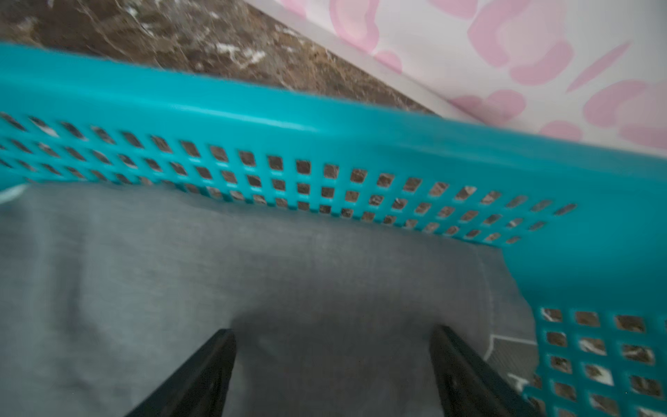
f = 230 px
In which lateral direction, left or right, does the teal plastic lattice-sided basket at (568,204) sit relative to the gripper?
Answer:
Right
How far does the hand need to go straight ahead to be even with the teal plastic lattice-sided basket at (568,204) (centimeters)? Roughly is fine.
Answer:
About 2 centimeters
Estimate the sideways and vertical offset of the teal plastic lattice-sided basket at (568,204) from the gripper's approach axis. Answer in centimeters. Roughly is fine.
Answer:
Right 9 centimeters, up 5 centimeters
